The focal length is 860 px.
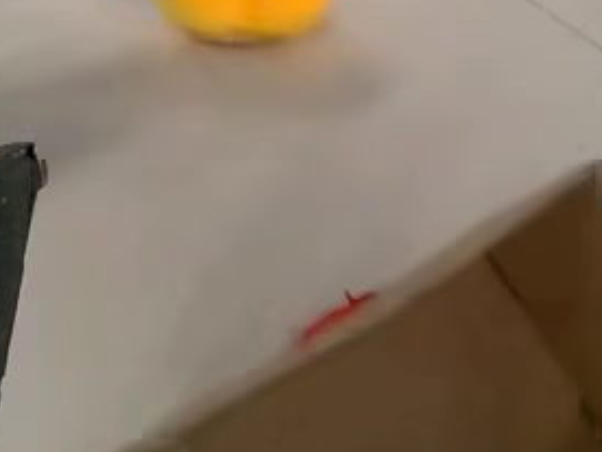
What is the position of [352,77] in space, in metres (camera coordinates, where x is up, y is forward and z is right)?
(0.080, 0.455, 0.027)

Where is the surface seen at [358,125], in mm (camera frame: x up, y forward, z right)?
(50, 420, 28)

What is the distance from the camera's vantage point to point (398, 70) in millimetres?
465

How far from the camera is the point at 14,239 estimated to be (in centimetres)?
9.5

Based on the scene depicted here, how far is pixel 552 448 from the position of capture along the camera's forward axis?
256 millimetres

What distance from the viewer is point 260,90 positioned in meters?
0.44

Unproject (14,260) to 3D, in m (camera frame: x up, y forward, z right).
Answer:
(-0.004, 0.095, -0.031)

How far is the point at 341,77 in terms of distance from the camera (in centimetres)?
45.4

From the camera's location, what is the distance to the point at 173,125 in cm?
41.2

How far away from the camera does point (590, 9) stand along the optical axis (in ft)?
1.77

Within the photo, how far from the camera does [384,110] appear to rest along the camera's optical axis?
0.43 meters

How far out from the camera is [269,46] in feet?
1.56
